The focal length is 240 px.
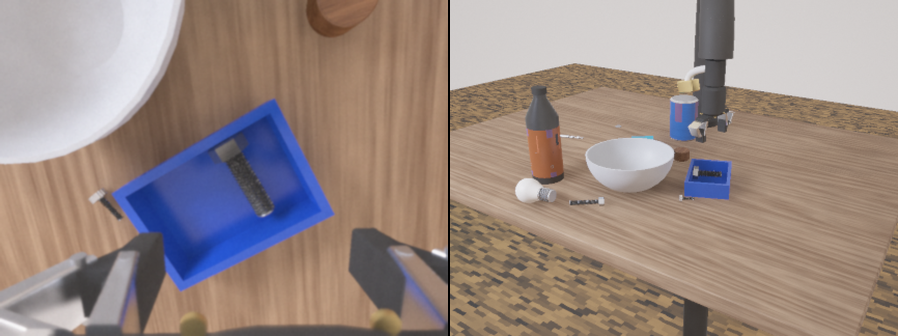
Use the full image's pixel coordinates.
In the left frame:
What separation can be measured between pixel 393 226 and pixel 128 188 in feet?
0.698

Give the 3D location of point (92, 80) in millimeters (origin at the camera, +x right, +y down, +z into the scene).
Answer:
(-95, -63, 175)

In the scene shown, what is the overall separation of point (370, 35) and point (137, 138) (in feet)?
0.610

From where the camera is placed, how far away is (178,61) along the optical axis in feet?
0.579

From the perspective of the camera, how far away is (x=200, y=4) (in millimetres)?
168

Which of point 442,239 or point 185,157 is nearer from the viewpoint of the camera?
point 185,157

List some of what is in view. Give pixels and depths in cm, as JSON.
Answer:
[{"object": "bolt", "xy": [242, 171], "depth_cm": 17.1}, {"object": "tray", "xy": [216, 204], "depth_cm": 19.7}]

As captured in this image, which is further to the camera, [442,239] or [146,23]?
[442,239]

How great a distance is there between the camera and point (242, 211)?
0.197 m

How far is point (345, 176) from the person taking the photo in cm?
19.2

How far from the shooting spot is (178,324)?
0.226 m

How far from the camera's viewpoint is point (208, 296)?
0.719ft

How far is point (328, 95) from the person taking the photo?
0.179m

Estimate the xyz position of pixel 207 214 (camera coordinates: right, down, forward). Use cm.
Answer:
(-1.3, 3.8, 19.9)

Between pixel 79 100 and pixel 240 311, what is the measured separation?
22.1cm

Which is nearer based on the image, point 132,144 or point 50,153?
point 50,153

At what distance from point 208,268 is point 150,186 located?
0.078m

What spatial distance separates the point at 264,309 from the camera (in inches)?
8.69
